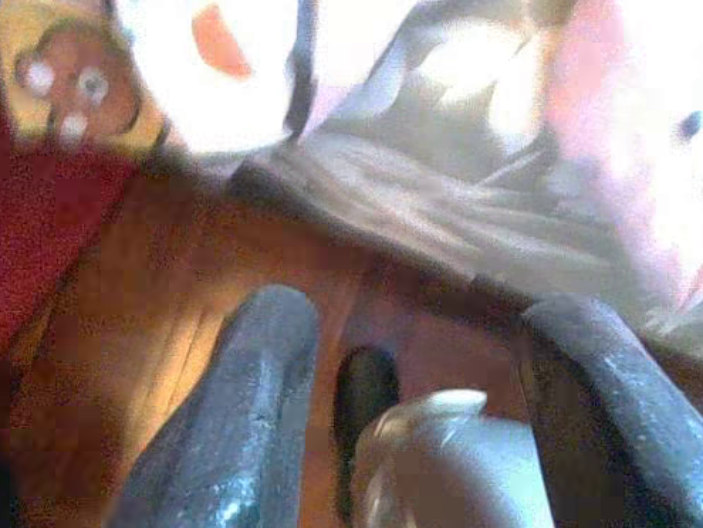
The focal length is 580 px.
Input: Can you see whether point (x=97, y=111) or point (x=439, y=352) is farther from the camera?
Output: point (x=439, y=352)
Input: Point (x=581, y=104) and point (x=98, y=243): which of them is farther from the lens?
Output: point (x=98, y=243)
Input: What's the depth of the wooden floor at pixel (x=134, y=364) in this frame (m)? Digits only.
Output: 0.619
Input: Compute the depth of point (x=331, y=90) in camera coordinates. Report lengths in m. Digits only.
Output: 0.198
